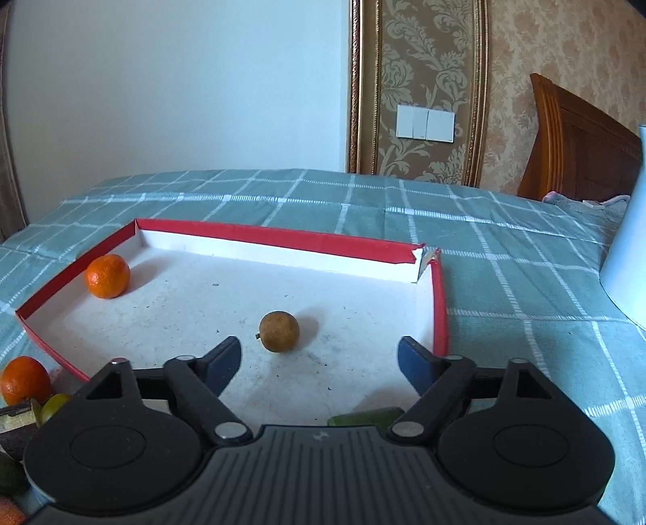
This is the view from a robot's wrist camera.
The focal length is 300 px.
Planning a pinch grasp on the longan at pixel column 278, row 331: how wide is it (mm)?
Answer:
26mm
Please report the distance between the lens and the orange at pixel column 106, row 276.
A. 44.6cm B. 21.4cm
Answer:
B
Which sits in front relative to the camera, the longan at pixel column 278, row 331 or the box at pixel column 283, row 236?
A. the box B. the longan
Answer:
B
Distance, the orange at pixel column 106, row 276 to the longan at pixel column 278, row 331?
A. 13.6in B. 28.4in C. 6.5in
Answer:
C
